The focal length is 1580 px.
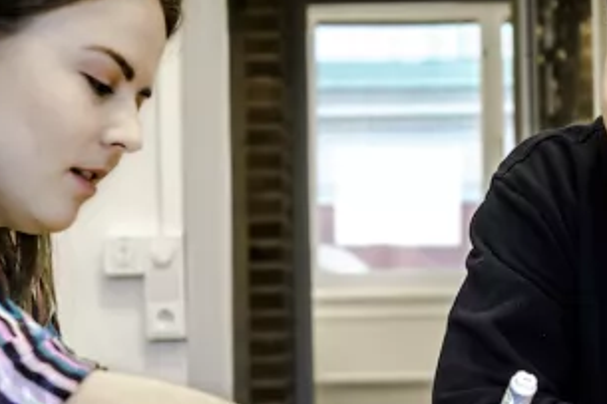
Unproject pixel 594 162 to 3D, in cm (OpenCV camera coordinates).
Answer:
(34, -5, 182)

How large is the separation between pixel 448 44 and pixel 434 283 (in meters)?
1.25

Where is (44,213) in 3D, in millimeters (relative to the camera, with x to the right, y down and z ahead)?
(-207, 10, 1274)

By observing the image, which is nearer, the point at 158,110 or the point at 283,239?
the point at 158,110

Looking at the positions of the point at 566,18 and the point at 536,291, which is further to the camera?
the point at 566,18

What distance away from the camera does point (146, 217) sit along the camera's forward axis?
3.47 m

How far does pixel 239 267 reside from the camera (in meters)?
6.61

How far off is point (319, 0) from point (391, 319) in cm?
162

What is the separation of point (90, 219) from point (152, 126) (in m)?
0.25

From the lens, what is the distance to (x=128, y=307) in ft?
11.3

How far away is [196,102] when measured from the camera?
3.56 metres

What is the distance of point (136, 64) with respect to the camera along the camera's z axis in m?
1.29

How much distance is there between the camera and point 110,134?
127 cm

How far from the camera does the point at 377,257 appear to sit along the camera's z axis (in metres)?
8.10

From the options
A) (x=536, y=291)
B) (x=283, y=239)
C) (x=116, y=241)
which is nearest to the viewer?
(x=536, y=291)

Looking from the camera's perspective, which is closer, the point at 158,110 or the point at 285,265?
the point at 158,110

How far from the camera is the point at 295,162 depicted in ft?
24.7

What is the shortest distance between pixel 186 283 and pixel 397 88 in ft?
16.0

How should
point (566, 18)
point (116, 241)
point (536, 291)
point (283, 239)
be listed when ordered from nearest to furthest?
point (536, 291) → point (116, 241) → point (566, 18) → point (283, 239)

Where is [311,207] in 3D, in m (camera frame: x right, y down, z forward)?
(0.04, 0.03, 7.68)

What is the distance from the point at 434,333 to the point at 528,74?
3.60 metres

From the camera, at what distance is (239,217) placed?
22.3ft

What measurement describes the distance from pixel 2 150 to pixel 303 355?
6.26 m
